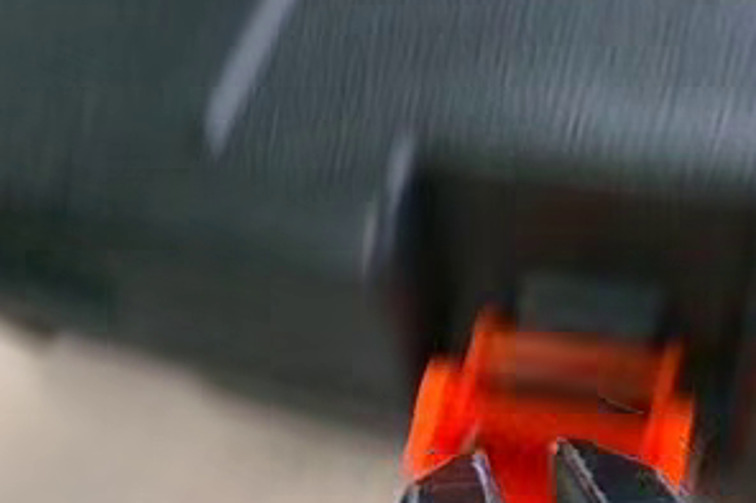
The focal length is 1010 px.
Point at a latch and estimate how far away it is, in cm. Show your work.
Pixel: (550, 407)
Edge pixels: (415, 408), (694, 457)
Span in pixels = √((694 - 415)² + (457 - 408)²) = 283 px
True span ≈ 3.2 cm
Distance from the camera = focal length × true span / span in pixels = 1010 × 3.2 / 283 = 11.4 cm
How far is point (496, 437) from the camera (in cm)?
10.7
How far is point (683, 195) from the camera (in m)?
0.096
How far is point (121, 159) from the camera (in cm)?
11.3
